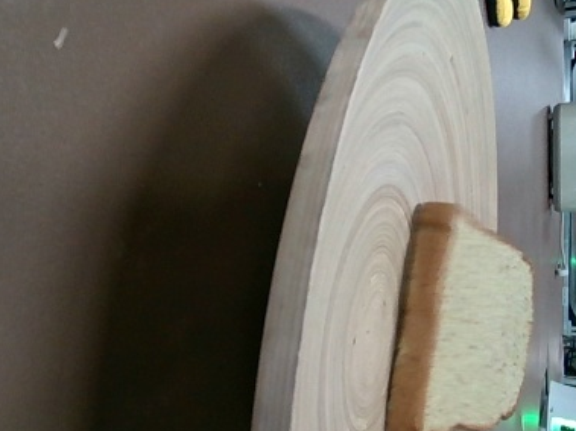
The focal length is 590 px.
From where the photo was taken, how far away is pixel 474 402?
0.949ft

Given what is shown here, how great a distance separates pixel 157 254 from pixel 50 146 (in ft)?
0.133

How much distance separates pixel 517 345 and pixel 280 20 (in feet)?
0.744

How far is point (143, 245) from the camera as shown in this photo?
149mm

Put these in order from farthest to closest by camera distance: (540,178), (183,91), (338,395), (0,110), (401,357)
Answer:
(540,178) → (401,357) → (338,395) → (183,91) → (0,110)

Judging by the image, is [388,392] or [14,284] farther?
[388,392]

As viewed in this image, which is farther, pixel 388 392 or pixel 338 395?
pixel 388 392

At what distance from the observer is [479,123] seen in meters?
0.301

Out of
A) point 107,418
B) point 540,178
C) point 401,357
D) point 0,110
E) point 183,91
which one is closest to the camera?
point 0,110

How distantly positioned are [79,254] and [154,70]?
2.06 inches

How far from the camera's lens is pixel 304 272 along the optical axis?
116mm

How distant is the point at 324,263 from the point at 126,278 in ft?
0.211

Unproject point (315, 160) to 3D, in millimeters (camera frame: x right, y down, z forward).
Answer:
(6, -12, 126)

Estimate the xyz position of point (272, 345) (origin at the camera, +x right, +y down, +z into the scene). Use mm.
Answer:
(-3, 25, 113)

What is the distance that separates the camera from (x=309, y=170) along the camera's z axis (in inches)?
4.91

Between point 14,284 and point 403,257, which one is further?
point 403,257

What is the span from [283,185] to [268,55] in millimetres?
45

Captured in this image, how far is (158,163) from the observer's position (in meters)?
0.155

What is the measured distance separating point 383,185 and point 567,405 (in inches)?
46.73

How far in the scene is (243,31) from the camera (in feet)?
0.632

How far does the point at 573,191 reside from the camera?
128.0 centimetres

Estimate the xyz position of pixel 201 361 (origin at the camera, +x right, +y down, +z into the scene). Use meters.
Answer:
(-0.025, 0.042, 0.168)

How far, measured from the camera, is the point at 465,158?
0.299 meters
